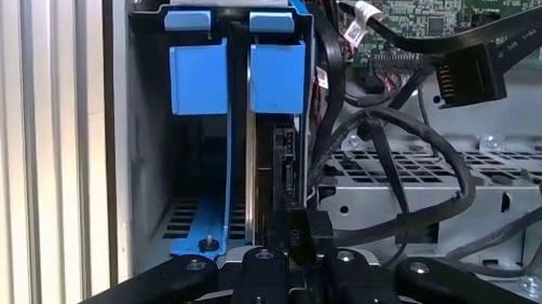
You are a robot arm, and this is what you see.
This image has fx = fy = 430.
Question: Would the lens need a longer focus distance for the loose black connector than for the disk?
Answer: no

Question: Which half of the photo would you search to find the loose black connector, left or right?
Answer: right

Question: If an editor dragged the two together until they overlapped, respecting occlusion by depth, which of the disk or the loose black connector would get covered?
Answer: the disk

Question: To swap the places of the loose black connector and the disk, which way in the image must the disk move, left or right?
Answer: right

